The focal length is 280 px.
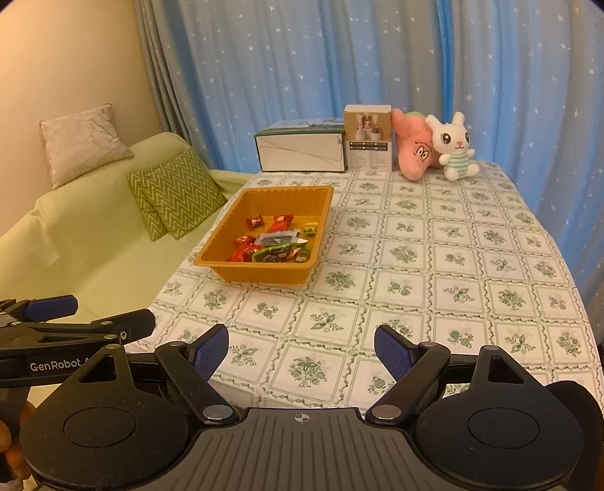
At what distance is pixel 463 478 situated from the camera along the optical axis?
0.032m

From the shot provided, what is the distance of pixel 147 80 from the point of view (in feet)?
4.233

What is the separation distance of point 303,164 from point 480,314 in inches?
23.97

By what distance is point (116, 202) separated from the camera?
1120 mm

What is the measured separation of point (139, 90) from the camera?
4.180 ft

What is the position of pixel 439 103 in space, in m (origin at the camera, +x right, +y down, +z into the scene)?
(0.421, -0.441, 0.734)

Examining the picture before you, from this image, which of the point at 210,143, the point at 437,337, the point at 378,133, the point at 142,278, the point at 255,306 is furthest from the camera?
the point at 210,143

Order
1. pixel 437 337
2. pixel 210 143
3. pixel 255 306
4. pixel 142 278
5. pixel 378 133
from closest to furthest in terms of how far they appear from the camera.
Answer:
pixel 437 337 → pixel 255 306 → pixel 378 133 → pixel 142 278 → pixel 210 143

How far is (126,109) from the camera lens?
4.102ft

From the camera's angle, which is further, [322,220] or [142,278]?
[142,278]

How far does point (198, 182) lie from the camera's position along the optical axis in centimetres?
132.3

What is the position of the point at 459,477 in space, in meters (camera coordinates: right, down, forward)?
(0.028, 0.040, 0.032)

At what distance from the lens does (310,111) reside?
104.1 centimetres

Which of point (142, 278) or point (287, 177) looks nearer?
point (287, 177)

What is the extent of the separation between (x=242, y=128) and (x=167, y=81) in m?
0.549

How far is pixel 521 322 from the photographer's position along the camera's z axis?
1.044 feet

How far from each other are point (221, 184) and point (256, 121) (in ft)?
1.201

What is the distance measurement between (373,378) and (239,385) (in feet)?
0.538

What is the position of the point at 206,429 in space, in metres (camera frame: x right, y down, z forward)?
(-0.020, 0.038, 0.049)

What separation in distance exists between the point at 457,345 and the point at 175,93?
162.3 centimetres

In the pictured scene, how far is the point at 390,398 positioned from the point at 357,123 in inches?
29.06

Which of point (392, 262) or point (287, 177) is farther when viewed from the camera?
point (287, 177)

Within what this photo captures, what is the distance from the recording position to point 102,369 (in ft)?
0.222
